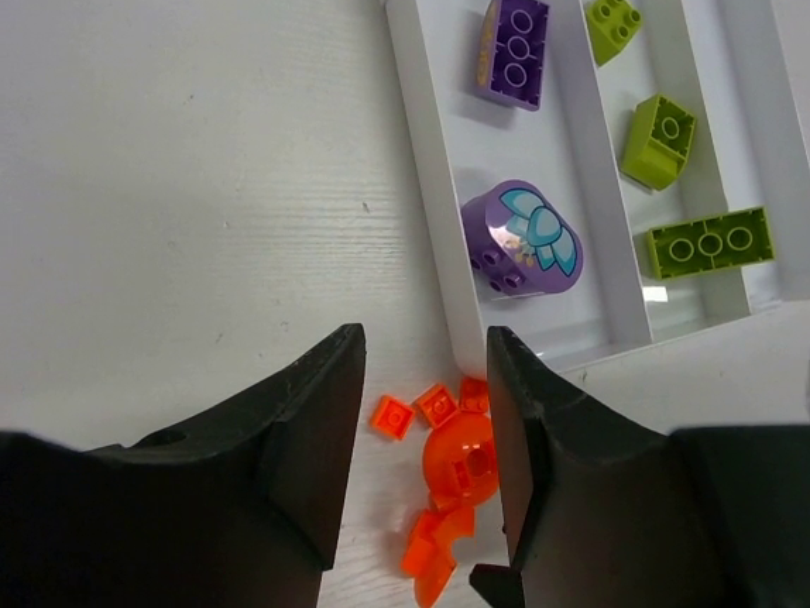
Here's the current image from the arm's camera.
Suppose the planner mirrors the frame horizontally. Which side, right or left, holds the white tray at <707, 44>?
left
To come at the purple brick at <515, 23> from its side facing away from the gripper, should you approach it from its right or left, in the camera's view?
right
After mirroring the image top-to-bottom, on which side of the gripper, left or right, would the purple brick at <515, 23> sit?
right
